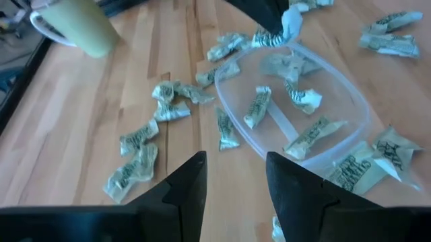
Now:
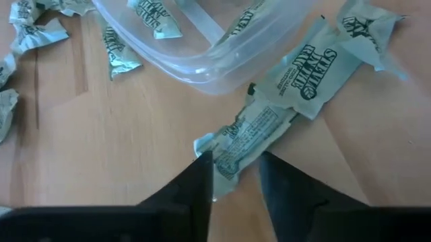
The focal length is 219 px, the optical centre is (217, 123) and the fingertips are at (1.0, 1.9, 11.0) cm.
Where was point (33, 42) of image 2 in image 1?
[170, 115]
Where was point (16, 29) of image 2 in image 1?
[158, 104]
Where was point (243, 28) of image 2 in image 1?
[312, 139]
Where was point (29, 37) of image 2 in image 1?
[169, 113]
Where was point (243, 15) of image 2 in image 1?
[312, 129]
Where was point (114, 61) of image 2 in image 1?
[224, 140]
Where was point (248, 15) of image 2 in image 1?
[316, 131]
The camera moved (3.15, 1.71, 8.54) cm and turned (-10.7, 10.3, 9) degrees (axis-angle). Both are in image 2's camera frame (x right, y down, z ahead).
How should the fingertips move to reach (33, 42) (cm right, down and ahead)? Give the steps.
Match in image 1: (170, 115)
Lens distortion: small
Corrected for the turn = (170, 115) rotated by (10.7, -10.3, -9) degrees = (121, 83)
Disparity in x = 121 − 33 = 88 px
Pixels from centre = 121 − 217 = -96 px
Depth = (focal length × move right − pixels from centre × move ahead) ÷ disparity = (219 × 3.15 − (-96) × 8.54) ÷ 88 = (689.85 − (-819.84)) ÷ 88 = 1509.69 ÷ 88 = 17.2 cm
Right of the camera ≈ -14.7 cm
Down from the camera ≈ -6.5 cm
From the fingertips = (right, down, depth) − fingertips = (-14.7, -6.5, 17.2) − (1.0, 1.9, 11.0) = (-15.7, -8.4, 6.2) cm
Between the fingers? no
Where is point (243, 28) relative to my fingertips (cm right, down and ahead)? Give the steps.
Match in image 1: (312, 139)
Lens distortion: small
Corrected for the turn = (312, 139) rotated by (10.7, -10.3, -9) degrees = (267, 87)
Disparity in y = 87 − 28 = 59 px
Pixels from centre = 87 − 123 = -36 px
Depth = (focal length × move down − pixels from centre × move ahead) ÷ disparity = (219 × 1.71 − (-36) × 8.54) ÷ 59 = (374.49 − (-307.44)) ÷ 59 = 681.93 ÷ 59 = 11.6 cm
Right of the camera = (x − centre x) × depth ÷ focal length = (243 − 217) × 11.6 ÷ 219 = 1.4 cm
Down from the camera = (y − centre y) × depth ÷ focal length = (28 − 123) × 11.6 ÷ 219 = -5.0 cm
From the fingertips = (right, down, depth) − fingertips = (1.4, -5.0, 11.6) − (1.0, 1.9, 11.0) = (0.4, -6.9, 0.6) cm
Between the fingers? no
